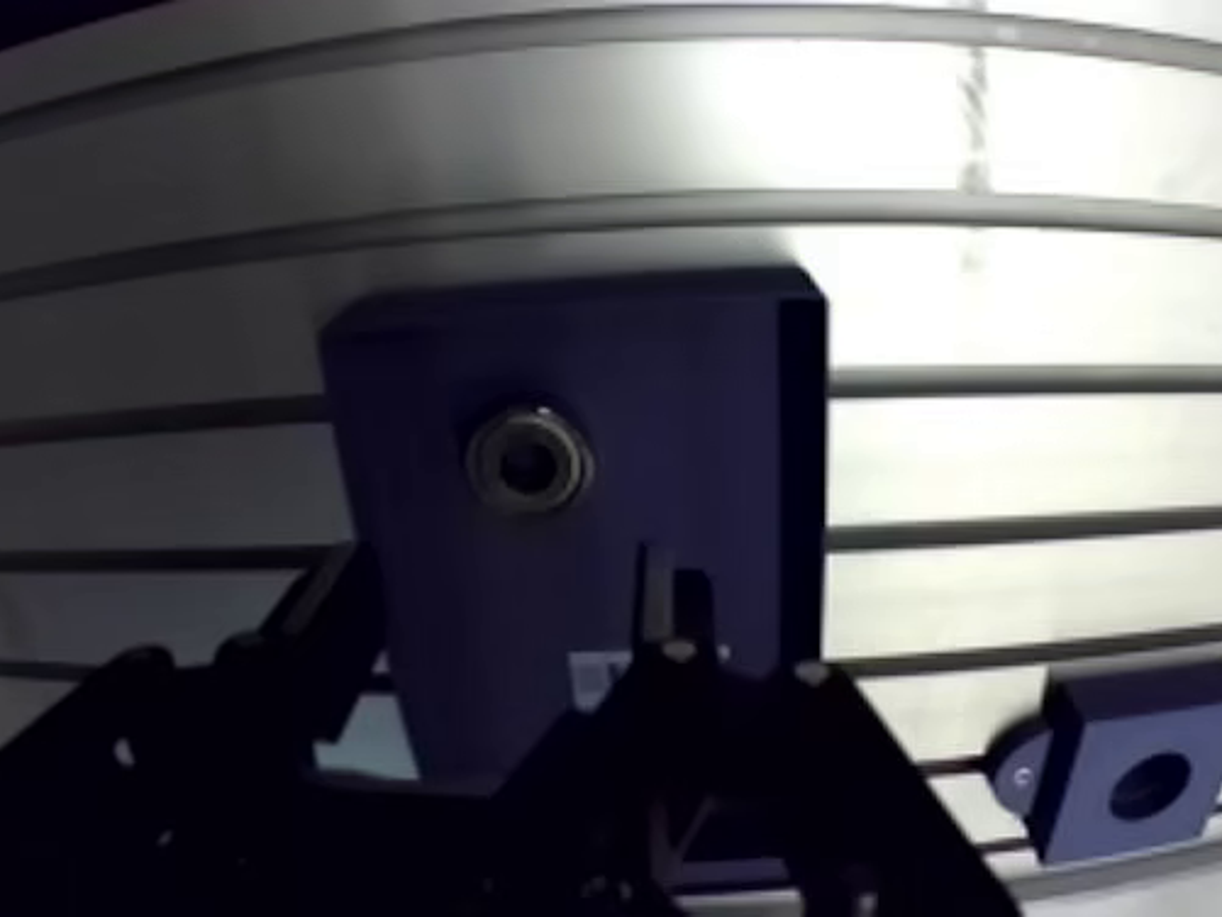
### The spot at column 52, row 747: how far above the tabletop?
16.5 centimetres

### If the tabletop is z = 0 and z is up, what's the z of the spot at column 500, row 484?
1.8 centimetres

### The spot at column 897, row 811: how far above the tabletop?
17.1 centimetres

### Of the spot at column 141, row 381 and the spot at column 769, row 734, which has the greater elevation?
the spot at column 769, row 734

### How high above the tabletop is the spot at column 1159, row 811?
2.5 centimetres

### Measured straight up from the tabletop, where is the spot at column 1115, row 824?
2.6 centimetres

